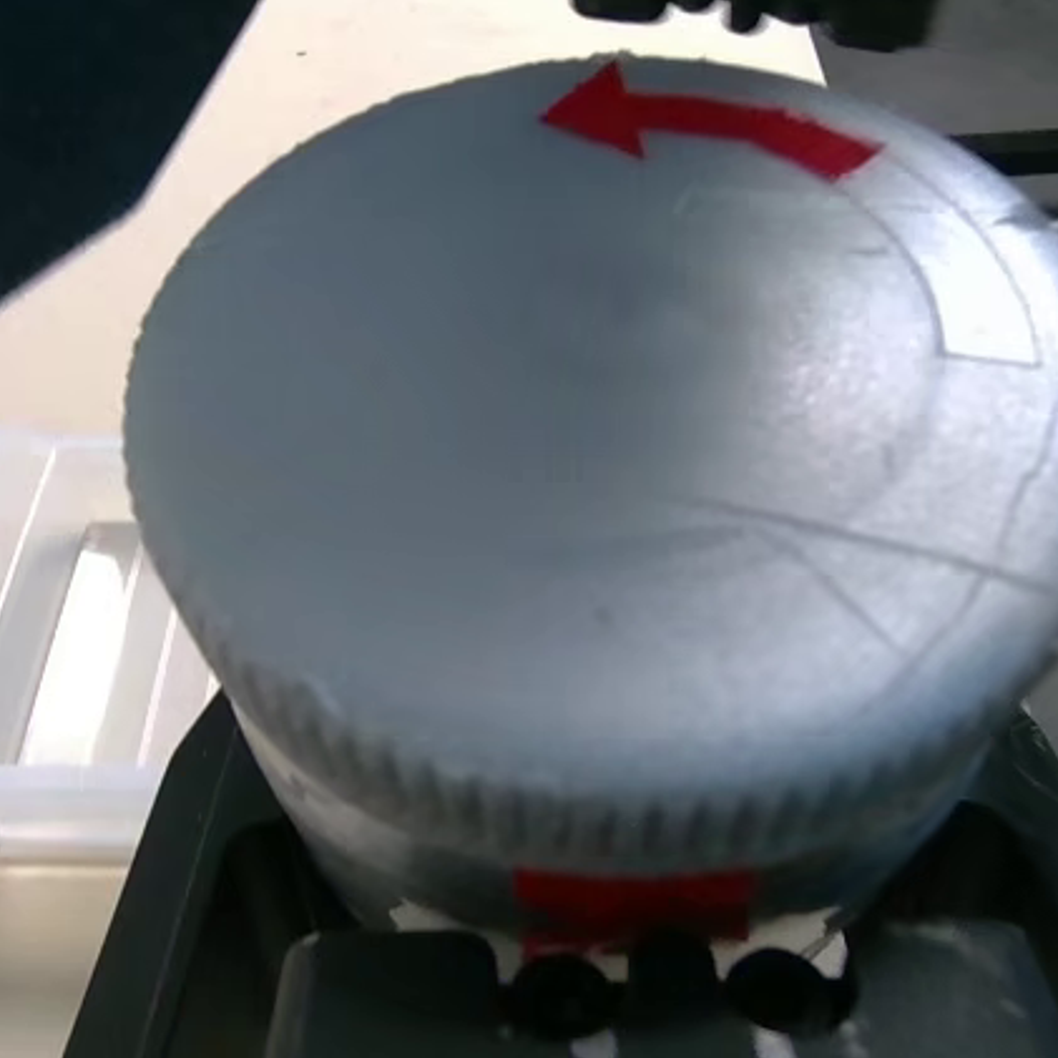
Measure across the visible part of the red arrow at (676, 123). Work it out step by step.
True size ≈ 2.2 cm
Edges: (570, 95), (851, 171)
Size in pixels = √((851 - 570)² + (171 - 95)²) = 291 px
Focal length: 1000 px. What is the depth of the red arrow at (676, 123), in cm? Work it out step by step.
Depth = focal length × true size / size in pixels = 1000 × 2.2 / 291 = 7.6 cm
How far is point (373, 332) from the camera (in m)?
0.065
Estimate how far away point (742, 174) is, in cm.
7.2
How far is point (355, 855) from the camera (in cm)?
6.9
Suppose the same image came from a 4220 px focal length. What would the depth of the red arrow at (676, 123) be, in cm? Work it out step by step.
Depth = focal length × true size / size in pixels = 4220 × 2.2 / 291 = 31.9 cm
